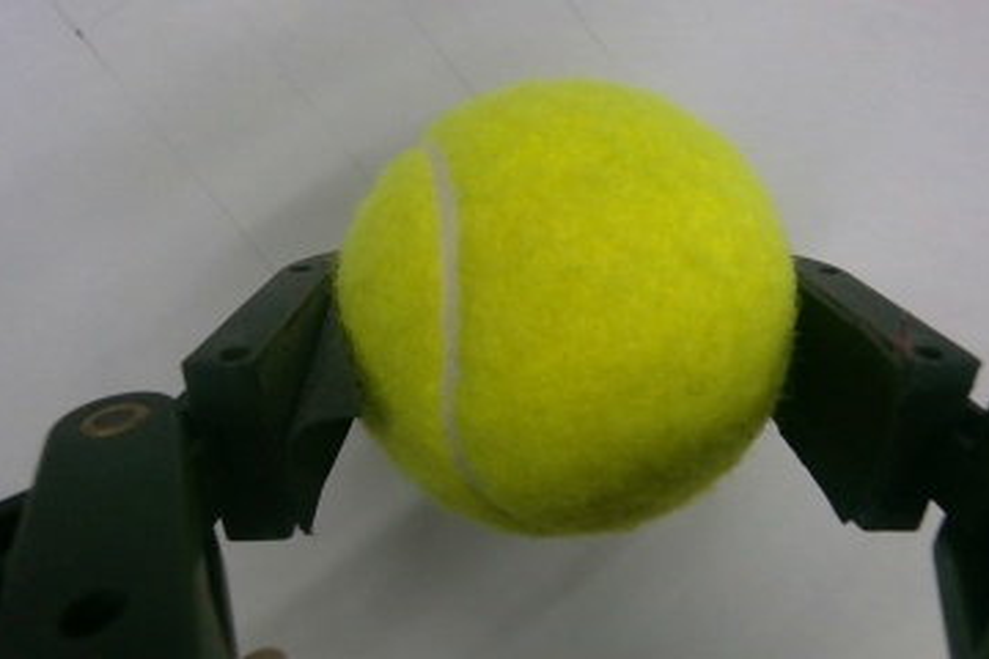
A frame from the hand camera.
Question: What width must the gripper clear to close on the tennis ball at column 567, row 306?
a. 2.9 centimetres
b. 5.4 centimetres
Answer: b. 5.4 centimetres

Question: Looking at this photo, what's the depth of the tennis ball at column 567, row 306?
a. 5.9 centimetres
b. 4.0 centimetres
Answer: a. 5.9 centimetres

